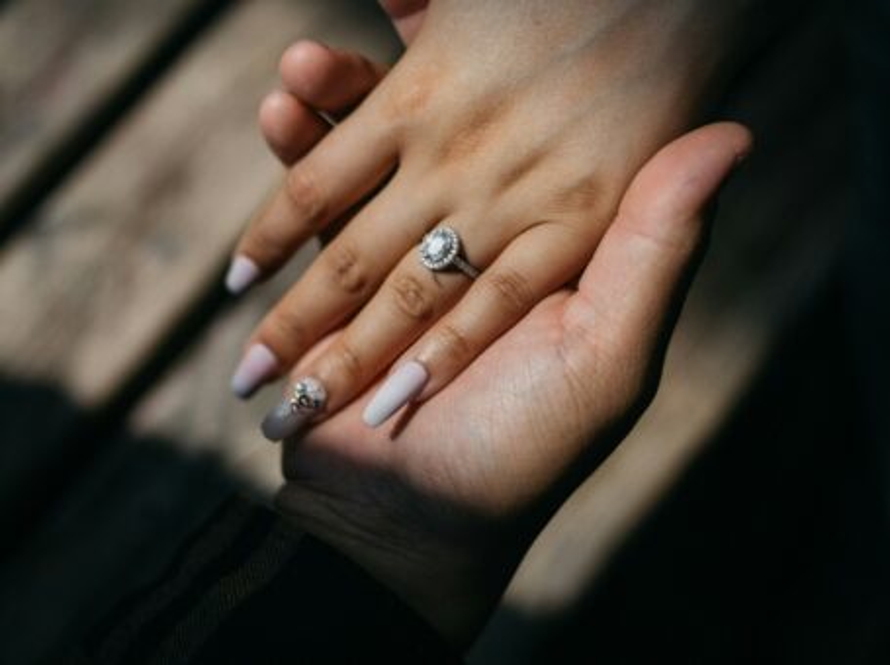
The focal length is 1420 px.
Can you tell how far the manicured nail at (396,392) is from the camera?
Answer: About 33.5 cm.
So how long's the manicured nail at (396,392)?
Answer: About 1.9 cm.
